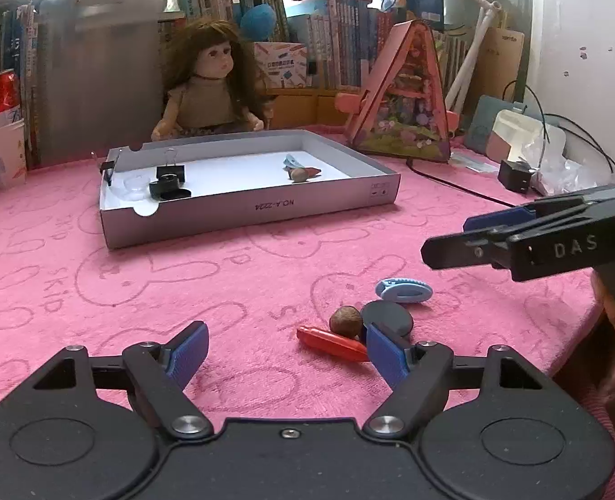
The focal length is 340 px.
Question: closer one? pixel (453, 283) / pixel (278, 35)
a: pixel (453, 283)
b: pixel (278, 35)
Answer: a

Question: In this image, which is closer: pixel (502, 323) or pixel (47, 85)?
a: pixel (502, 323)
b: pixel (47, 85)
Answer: a

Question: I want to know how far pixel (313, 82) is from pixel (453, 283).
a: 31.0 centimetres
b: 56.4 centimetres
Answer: b

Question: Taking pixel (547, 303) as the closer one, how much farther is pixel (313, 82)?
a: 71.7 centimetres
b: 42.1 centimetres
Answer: b

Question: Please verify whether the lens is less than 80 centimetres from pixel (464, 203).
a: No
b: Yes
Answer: b

